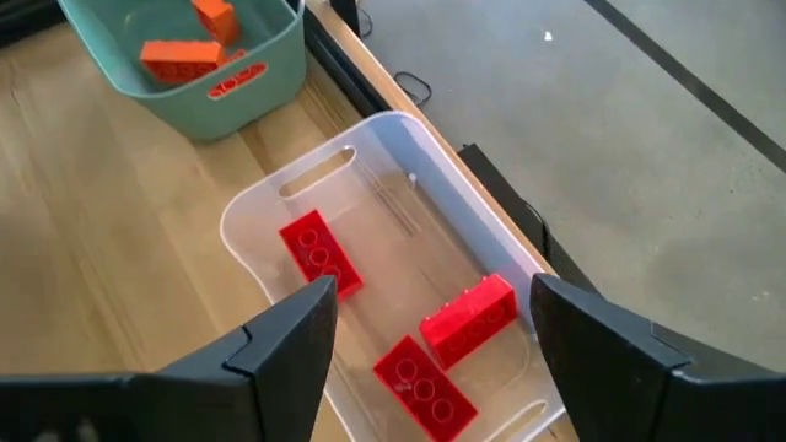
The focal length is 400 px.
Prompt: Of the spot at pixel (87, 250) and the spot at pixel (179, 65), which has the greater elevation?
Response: spot at pixel (179, 65)

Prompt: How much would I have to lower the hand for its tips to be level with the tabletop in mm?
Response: 181

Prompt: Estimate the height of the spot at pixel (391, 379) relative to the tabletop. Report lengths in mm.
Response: 23

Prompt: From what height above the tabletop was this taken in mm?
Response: 290

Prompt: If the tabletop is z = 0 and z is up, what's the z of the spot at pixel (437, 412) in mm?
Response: 25

